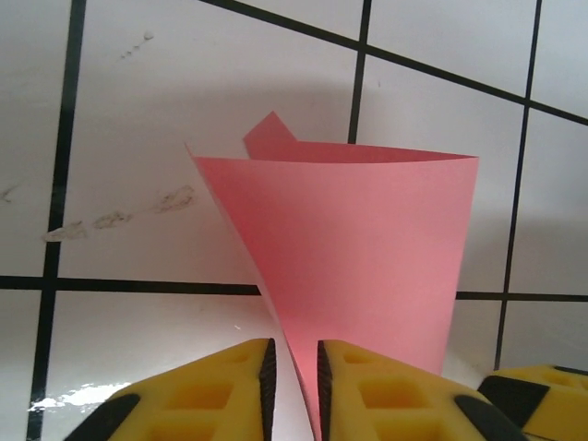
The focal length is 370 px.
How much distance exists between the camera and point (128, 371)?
0.120 meters

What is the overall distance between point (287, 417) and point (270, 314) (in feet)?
0.141

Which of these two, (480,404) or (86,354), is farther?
(86,354)

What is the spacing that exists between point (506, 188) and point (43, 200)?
19.7 cm

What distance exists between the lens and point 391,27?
0.500 ft

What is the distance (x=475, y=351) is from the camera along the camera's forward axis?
18.0 centimetres

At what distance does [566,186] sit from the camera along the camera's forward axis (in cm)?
20.1

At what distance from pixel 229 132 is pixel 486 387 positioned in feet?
0.467

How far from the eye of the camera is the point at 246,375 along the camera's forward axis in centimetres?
7.1

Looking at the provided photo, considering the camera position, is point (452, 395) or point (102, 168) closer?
point (452, 395)

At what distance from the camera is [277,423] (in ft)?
0.463

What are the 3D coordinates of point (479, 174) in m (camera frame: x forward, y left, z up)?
(0.175, -0.089, 0.022)

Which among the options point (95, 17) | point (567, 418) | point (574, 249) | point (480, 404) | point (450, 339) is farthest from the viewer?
point (574, 249)

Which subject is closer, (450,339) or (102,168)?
(102,168)

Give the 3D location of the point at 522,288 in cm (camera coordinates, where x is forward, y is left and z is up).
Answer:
(19.1, -12.0, -3.6)

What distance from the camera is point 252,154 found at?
0.132 metres

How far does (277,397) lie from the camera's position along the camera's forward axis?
141 millimetres

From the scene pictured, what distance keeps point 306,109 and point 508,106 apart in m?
0.110

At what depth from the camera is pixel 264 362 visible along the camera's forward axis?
0.077m

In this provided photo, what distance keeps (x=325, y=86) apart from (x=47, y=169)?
3.93 inches

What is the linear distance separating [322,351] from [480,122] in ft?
0.473

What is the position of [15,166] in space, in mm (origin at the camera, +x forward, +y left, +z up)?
(105, 82, 16)

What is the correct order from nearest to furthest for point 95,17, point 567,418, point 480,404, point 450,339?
1. point 480,404
2. point 95,17
3. point 567,418
4. point 450,339
